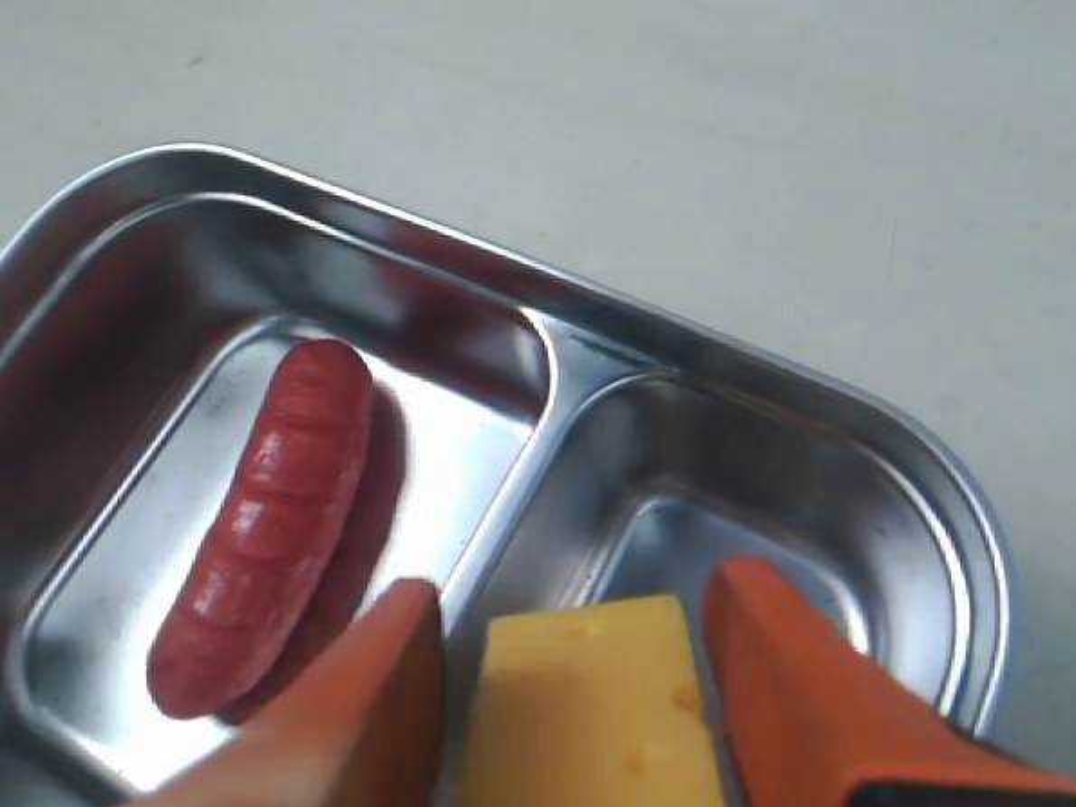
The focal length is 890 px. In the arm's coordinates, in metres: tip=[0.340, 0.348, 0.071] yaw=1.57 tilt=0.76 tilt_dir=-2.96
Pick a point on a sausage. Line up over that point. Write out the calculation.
Sausage: at (275, 532)
Going straight down, the gripper lands at: (638, 692)
Offset right in the image ≈ -0.081 m
Offset up in the image ≈ 0.032 m
Image right, in the arm's axes = (cos(yaw), sin(yaw)) = (cos(1.57), sin(1.57)) = (0.001, 1.000)
Image up, in the arm's axes = (-sin(yaw), cos(yaw)) = (-1.000, 0.001)
Move = offset right × image right + offset up × image up = -0.081 × (0.001, 1.000) + 0.032 × (-1.000, 0.001) = (-0.032, -0.081) m
New position = tip + move = (0.340, 0.348) + (-0.032, -0.081) = (0.308, 0.267) m
Distance to move = √((-0.032)² + (-0.081)²) = 0.087 m
Lined up to begin with (within 0.02 m)? 0.087 ≥ 0.02, so no
